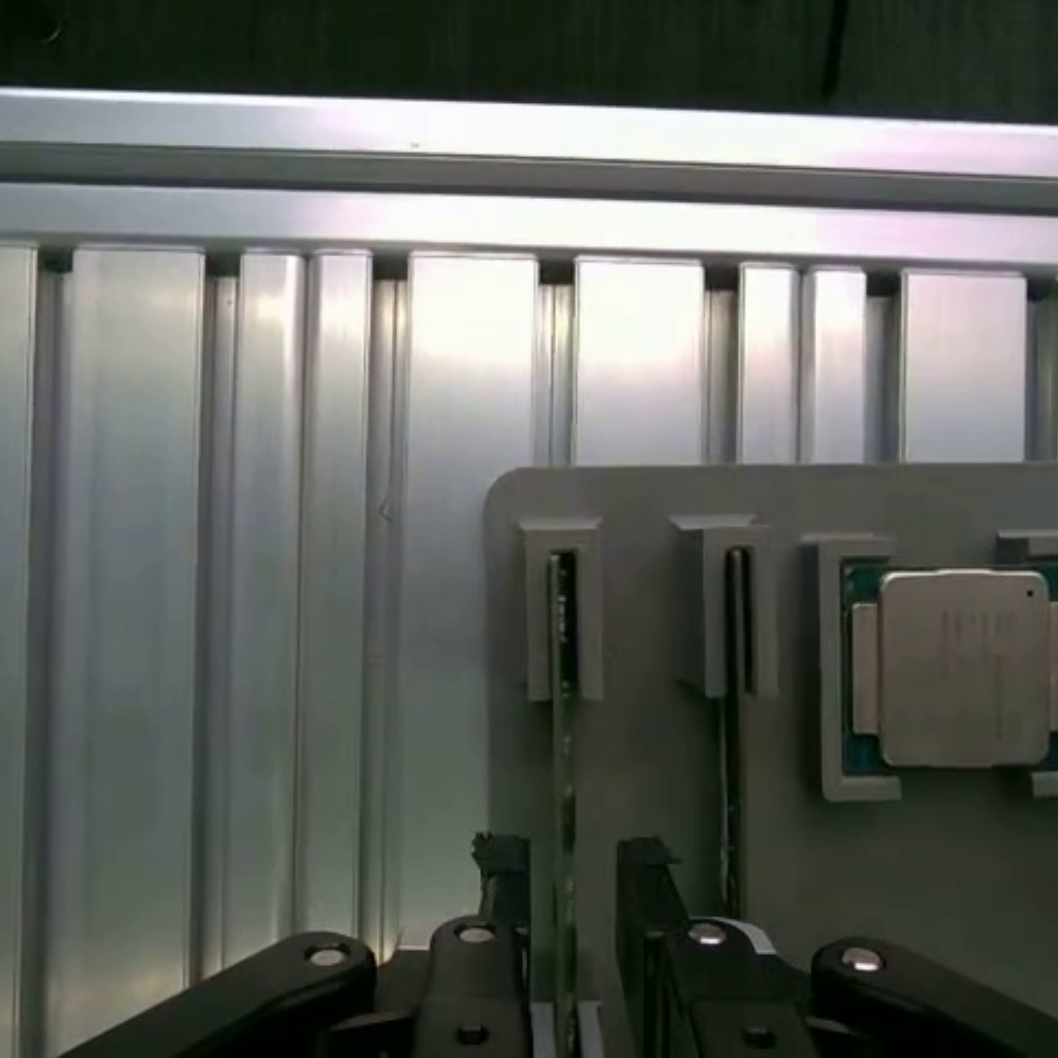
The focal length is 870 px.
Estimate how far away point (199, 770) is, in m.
0.205
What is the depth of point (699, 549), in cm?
18.2
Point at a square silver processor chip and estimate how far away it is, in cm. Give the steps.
Pixel: (962, 666)
Edge pixels: (962, 569), (962, 765)
Span in pixels = 765 − 569 = 196 px
Actual span ≈ 4.3 cm
Distance from the camera = focal length × actual span ÷ span in pixels = 870 × 4.3 ÷ 196 = 19.1 cm
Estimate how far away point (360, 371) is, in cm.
20.6
